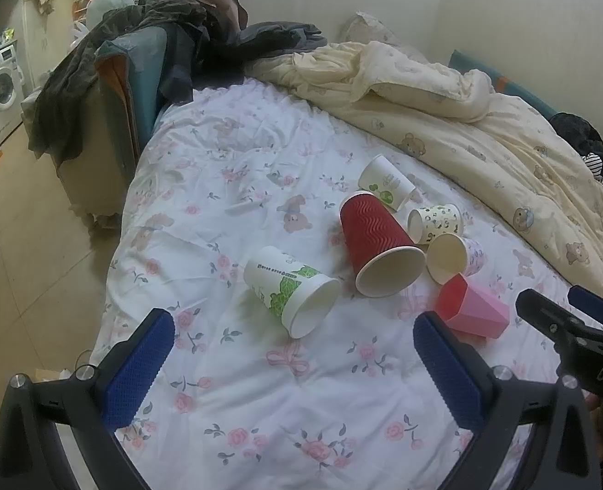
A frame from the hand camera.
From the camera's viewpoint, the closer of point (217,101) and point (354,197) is point (354,197).
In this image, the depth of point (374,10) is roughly 119.9 cm.
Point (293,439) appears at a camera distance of 21.0 cm.
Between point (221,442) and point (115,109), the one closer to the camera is point (221,442).
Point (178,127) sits 47.8 cm from the camera.
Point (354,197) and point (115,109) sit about 43.6 cm from each other.
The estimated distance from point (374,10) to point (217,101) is 135.9 cm.
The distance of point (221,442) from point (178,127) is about 51.8 cm.
